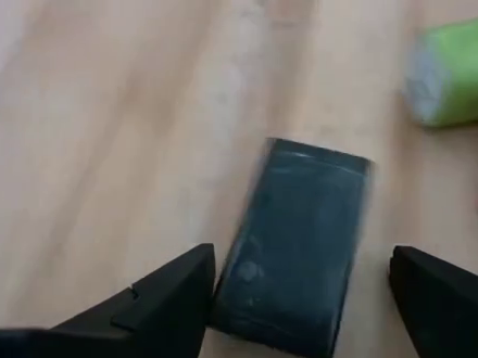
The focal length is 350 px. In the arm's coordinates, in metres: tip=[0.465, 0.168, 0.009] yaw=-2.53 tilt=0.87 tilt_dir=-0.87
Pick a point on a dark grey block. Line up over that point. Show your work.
Dark grey block: at (292, 264)
Spot straight below the gripper: (300, 257)
Error right in the image ≈ -0.002 m
Error up in the image ≈ -0.007 m
Image right, in the arm's axes = (cos(yaw), sin(yaw)) = (cos(-2.53), sin(-2.53)) = (-0.819, -0.574)
Image up, in the arm's axes = (-sin(yaw), cos(yaw)) = (0.574, -0.819)
Move = error right × image right + error up × image up = -0.002 × (-0.819, -0.574) + (-0.007) × (0.574, -0.819) = (-0.002, 0.007) m
Target = tip + move = (0.465, 0.168) + (-0.002, 0.007) = (0.463, 0.175) m
Length of the move = √((-0.002)² + 0.007²) = 0.007 m
Lined up to begin with (within 0.02 m)? 0.007 < 0.02, so yes
